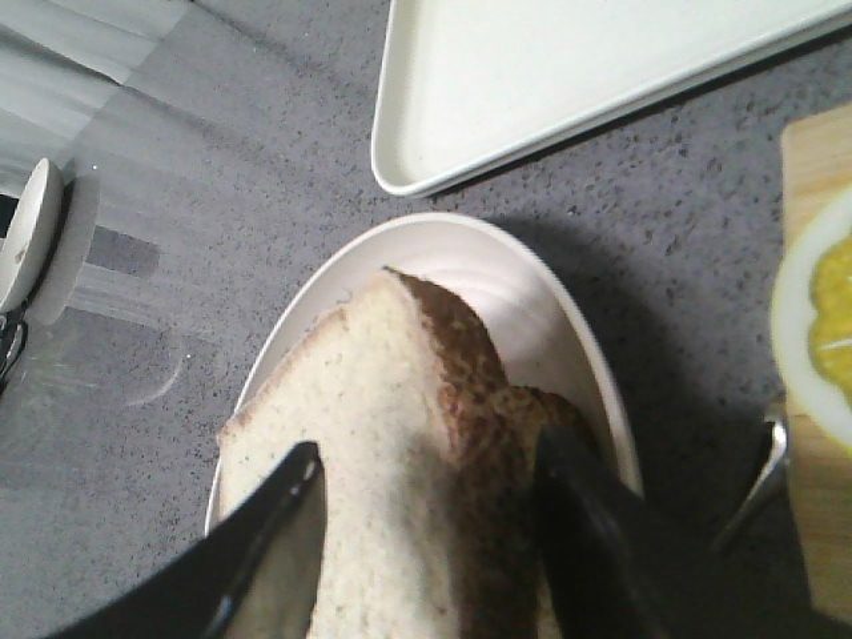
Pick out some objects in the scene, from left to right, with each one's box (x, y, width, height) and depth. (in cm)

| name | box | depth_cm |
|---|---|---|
| white plate | [0, 158, 63, 155] | 87.8 |
| bread slice | [218, 270, 361, 369] | 12.3 |
| white plate | [236, 213, 406, 280] | 18.2 |
| white rectangular tray | [371, 0, 481, 196] | 25.9 |
| metal utensil | [711, 398, 78, 154] | 12.9 |
| wooden cutting board | [781, 105, 71, 517] | 13.8 |

